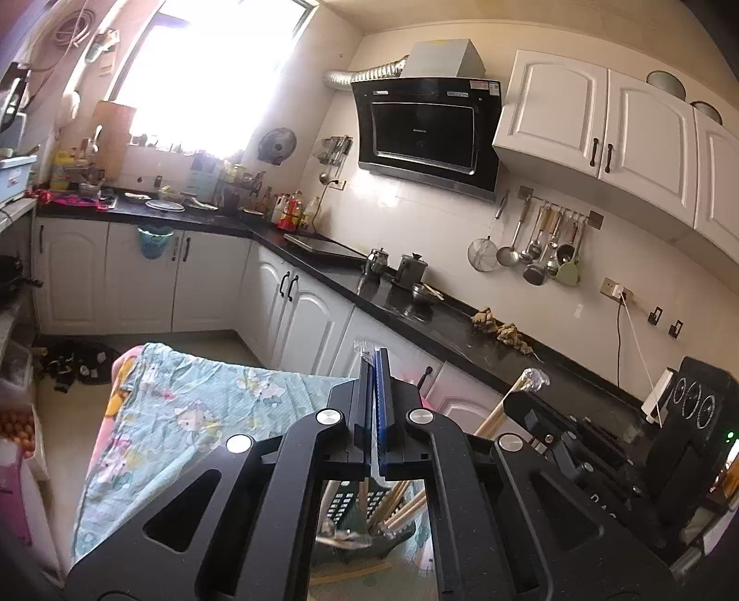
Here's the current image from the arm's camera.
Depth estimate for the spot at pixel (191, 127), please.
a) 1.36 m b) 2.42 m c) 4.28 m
a

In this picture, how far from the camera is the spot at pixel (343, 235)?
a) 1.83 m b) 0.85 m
a

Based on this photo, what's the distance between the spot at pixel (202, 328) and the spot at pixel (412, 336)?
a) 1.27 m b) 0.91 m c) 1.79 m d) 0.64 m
a

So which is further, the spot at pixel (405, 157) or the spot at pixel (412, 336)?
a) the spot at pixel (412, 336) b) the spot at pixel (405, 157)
b

